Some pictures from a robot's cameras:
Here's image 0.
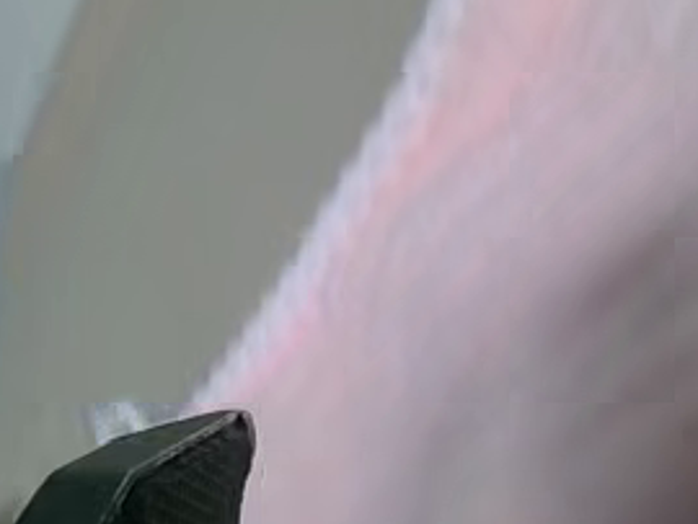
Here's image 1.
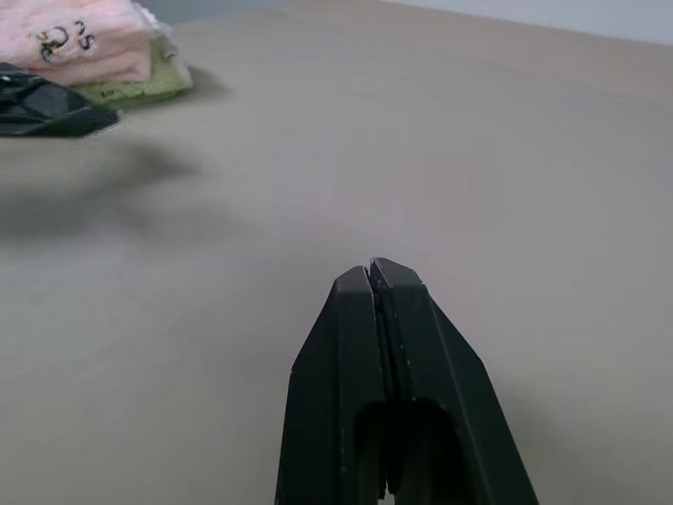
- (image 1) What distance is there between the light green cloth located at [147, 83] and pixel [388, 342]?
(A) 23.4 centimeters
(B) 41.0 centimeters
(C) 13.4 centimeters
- (B)
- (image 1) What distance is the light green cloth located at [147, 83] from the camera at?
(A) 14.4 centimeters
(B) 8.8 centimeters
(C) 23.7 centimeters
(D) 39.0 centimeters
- (D)
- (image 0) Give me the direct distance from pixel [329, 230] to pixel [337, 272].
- 1.3 centimeters
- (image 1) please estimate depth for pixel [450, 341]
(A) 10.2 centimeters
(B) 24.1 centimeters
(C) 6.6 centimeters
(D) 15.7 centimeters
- (C)
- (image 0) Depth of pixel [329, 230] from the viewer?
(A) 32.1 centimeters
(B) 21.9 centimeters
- (B)
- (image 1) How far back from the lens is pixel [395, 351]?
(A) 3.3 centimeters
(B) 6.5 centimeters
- (B)
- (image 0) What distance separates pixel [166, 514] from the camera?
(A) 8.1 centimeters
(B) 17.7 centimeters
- (A)
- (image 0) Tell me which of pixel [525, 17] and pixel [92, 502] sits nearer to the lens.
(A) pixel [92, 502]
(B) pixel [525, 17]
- (A)
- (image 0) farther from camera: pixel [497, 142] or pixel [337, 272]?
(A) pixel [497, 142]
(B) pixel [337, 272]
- (B)
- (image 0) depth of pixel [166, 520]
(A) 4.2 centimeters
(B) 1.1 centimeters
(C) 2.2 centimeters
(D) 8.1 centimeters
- (D)
